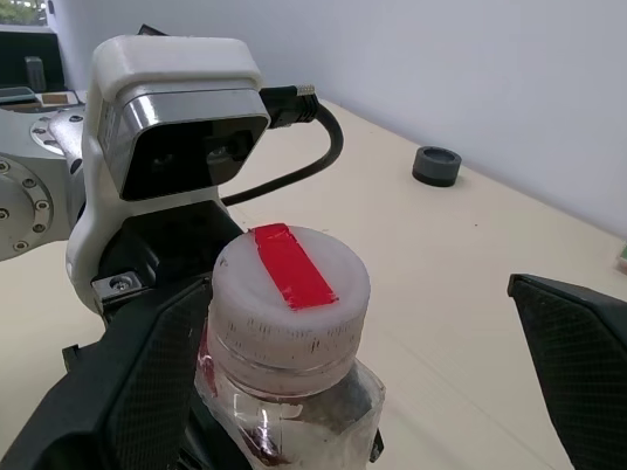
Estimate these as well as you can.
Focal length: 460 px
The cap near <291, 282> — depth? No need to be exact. 11 cm.
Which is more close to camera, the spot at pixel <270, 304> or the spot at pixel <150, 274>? The spot at pixel <270, 304>.
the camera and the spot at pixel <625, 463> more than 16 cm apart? No.
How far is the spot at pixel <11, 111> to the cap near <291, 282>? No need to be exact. 19 cm.
